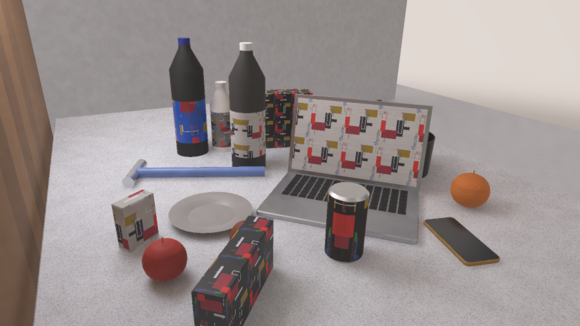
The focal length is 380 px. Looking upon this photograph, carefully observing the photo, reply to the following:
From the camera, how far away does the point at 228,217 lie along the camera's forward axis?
75.9cm

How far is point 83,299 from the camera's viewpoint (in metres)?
0.549

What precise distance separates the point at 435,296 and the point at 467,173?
344 millimetres

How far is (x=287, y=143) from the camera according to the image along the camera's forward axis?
1.143 metres

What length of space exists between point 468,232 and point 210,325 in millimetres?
508

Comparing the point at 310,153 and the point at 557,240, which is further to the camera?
the point at 310,153

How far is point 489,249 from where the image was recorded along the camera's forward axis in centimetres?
66.8

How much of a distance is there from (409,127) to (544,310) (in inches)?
17.05

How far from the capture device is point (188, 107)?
100.7cm

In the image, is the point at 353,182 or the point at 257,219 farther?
the point at 353,182

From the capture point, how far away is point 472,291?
22.89 inches

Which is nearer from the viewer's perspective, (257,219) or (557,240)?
(257,219)

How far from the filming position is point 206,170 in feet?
3.038

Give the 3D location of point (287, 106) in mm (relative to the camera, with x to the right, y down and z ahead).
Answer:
(-8, -162, 1099)

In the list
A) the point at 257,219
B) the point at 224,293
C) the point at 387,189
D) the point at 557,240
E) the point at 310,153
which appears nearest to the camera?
the point at 224,293

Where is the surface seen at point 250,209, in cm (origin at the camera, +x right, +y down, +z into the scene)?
(-8.0, 9.3, 77.0)

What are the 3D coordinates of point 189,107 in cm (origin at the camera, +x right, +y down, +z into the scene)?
(-26.5, -14.5, 100.8)

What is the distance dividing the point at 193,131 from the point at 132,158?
18.2 centimetres

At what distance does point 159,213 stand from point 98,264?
0.572 ft

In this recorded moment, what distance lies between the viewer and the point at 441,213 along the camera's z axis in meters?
0.798

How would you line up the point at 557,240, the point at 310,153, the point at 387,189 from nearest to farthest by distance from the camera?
the point at 557,240 → the point at 387,189 → the point at 310,153

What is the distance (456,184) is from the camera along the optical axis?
2.655 ft

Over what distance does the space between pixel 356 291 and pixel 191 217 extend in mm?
356
